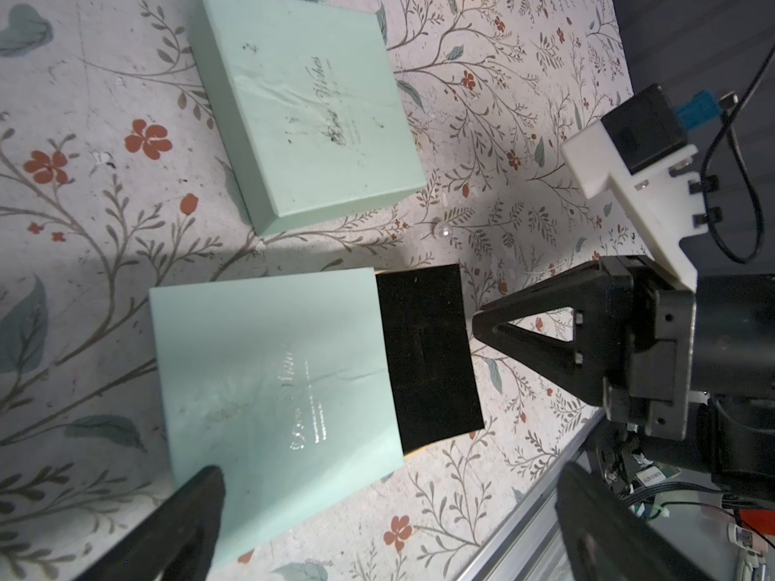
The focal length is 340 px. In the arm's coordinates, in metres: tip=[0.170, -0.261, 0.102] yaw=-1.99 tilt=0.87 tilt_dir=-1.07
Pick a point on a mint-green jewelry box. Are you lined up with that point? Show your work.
Mint-green jewelry box: pixel (290, 58)
Spot straight below the gripper: (311, 444)
Offset right in the image ≈ -0.018 m
Offset up in the image ≈ 0.157 m
Image right, in the arm's axes = (cos(yaw), sin(yaw)) = (cos(-1.99), sin(-1.99)) = (-0.407, -0.913)
Image up, in the arm's axes = (-sin(yaw), cos(yaw)) = (0.913, -0.407)
Move = offset right · image right + offset up · image up = -0.018 · (-0.407, -0.913) + 0.157 · (0.913, -0.407) = (0.151, -0.047) m
New position = tip + move = (0.170, -0.261) + (0.151, -0.047) = (0.321, -0.308) m
Length of the move = √(0.151² + (-0.047)²) = 0.158 m
Lined up (within 0.02 m)? 0.158 ≥ 0.02, so no
